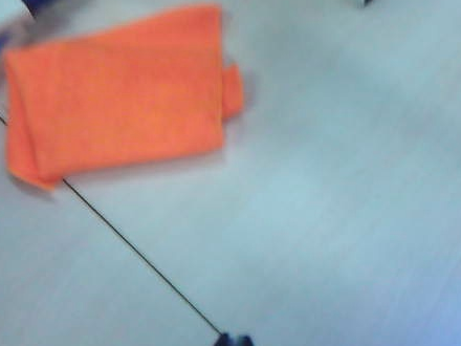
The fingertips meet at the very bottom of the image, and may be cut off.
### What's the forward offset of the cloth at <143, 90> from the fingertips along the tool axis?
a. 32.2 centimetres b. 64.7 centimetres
a

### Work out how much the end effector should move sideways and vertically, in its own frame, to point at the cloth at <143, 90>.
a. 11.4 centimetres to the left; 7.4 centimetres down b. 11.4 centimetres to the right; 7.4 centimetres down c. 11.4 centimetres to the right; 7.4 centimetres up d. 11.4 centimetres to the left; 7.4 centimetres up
a

